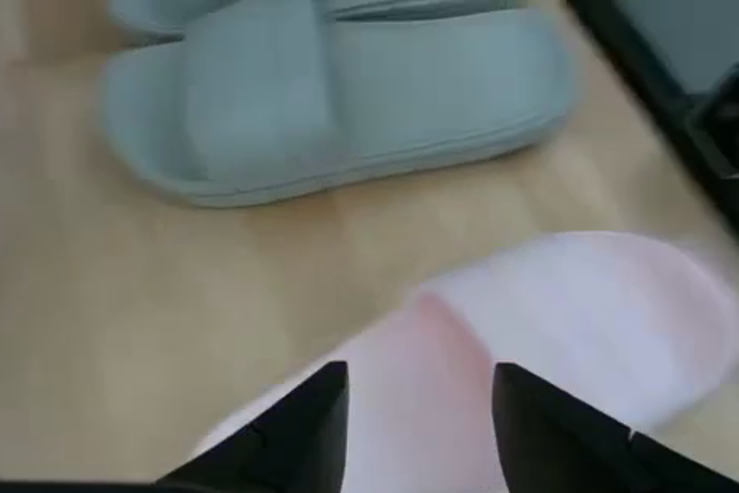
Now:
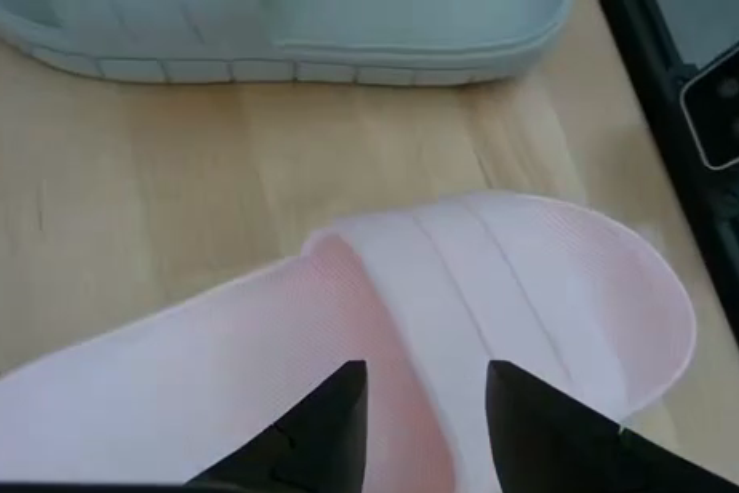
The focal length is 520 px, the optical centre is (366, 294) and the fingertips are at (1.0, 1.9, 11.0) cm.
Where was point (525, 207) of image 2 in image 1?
[569, 243]
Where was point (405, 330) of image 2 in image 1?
[495, 354]
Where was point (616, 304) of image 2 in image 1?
[665, 309]
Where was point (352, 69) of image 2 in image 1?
[412, 162]
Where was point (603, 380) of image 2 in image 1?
[663, 375]
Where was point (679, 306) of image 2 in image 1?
[721, 301]
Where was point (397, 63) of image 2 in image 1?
[446, 151]
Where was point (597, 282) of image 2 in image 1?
[645, 293]
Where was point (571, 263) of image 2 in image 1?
[620, 281]
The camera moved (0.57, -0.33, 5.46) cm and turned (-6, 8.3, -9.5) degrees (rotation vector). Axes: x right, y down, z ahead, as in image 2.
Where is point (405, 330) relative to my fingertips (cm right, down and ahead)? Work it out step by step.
In image 1: (495, 354)
Lens distortion: small
Corrected for the turn = (495, 354) rotated by (6, -8.3, 9.5) degrees = (410, 312)
Parallax in y = 312 - 330 = -18 px
Pixels from centre = 312 - 294 = 18 px
Depth = (focal length * move down - pixels from centre * move ahead) / parallax = (520 * (-0.33) - 18 * 5.46) / (-18) = (-171.6 - 98.28) / (-18) = -269.88 / (-18) = 15.0 cm
Right of the camera = (x - centre x) * depth / focal length = (405 - 366) * 15.0 / 520 = 1.1 cm
Down from the camera = (y - centre y) * depth / focal length = (330 - 294) * 15.0 / 520 = 1.0 cm
From the fingertips = (right, down, depth) - fingertips = (1.1, 1.0, 15.0) - (1.0, 1.9, 11.0) = (0.1, -0.9, 4.0) cm
Between the fingers? no
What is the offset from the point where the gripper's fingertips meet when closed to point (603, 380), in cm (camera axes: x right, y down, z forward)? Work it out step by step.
In image 1: (663, 375)
Lens distortion: small
Corrected for the turn = (663, 375) rotated by (6, -8.3, 9.5) degrees = (556, 355)
Parallax in x = 556 - 603 = -47 px
Pixels from centre = 556 - 366 = 190 px
Depth = (focal length * move right - pixels from centre * move ahead) / parallax = (520 * 0.57 - 190 * 5.46) / (-47) = (296.4 - 1037.4) / (-47) = -741 / (-47) = 15.8 cm
Right of the camera = (x - centre x) * depth / focal length = (603 - 366) * 15.8 / 520 = 7.2 cm
Down from the camera = (y - centre y) * depth / focal length = (380 - 294) * 15.8 / 520 = 2.6 cm
From the fingertips = (right, down, depth) - fingertips = (7.2, 2.6, 15.8) - (1.0, 1.9, 11.0) = (6.2, 0.7, 4.8) cm
Between the fingers? no
